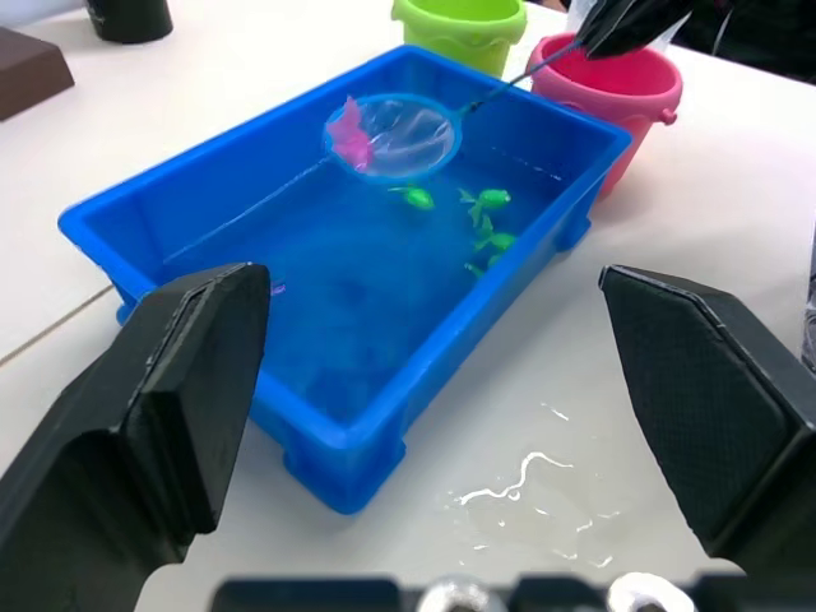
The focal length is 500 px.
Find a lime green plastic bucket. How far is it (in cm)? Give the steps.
Location: (462, 24)
Edges: (403, 39), (520, 39)
Apparent span = 520 - 403 = 117 px
Real span ≈ 9.7 cm
Depth = focal length × real span / apparent span = 500 × 9.7 / 117 = 41.5 cm
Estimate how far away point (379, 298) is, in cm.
28.4
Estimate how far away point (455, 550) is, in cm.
21.5
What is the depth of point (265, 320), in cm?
9.4
